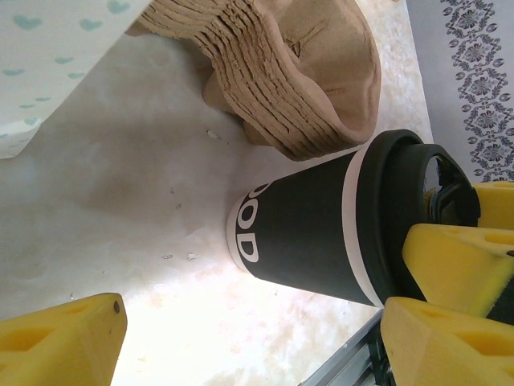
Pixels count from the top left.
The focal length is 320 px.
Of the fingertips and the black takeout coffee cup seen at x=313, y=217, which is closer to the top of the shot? The black takeout coffee cup seen at x=313, y=217.
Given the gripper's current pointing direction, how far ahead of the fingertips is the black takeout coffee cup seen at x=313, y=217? Roughly 6 cm.
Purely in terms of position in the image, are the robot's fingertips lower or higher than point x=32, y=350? Higher.
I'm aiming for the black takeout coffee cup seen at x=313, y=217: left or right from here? Right.
